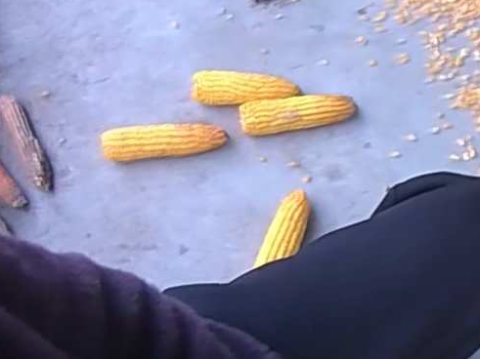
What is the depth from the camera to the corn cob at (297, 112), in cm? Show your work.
Edge pixels: (238, 120), (356, 105)
Actual size parallel to the image plane ~ 19.9 cm
Size in pixels = sqrt((356 - 238)**2 + (120 - 105)**2) = 119 px
Focal length ~ 640 px
Depth = focal length * actual size / size in pixels = 640 * 19.9 / 119 = 107.0 cm
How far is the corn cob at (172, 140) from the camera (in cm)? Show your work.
Edge pixels: (101, 147), (227, 134)
Actual size parallel to the image plane ~ 20.7 cm
Size in pixels = sqrt((227 - 101)**2 + (147 - 134)**2) = 127 px
Depth = focal length * actual size / size in pixels = 640 * 20.7 / 127 = 104.3 cm
